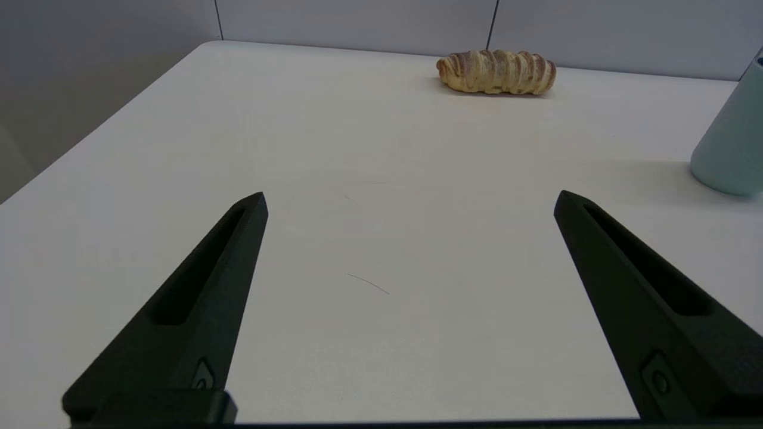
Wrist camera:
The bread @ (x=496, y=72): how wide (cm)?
approx. 5.4 centimeters
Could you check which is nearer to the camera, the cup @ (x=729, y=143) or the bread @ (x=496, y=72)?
the cup
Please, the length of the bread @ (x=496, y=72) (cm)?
approx. 14.9 centimeters
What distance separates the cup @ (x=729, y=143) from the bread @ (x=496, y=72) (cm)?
approx. 24.2 centimeters
